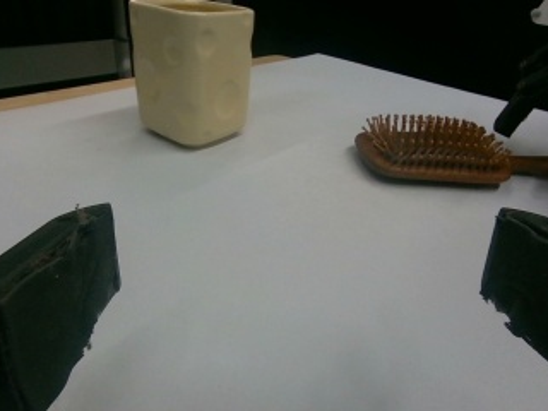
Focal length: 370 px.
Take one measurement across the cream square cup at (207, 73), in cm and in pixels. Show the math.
Real size ≈ 9.8 cm
Endpoints: (134, 73), (249, 73)
Size in pixels = 249 - 134 = 115 px
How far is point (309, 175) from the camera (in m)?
0.307
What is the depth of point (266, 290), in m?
0.195
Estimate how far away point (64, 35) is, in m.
1.611
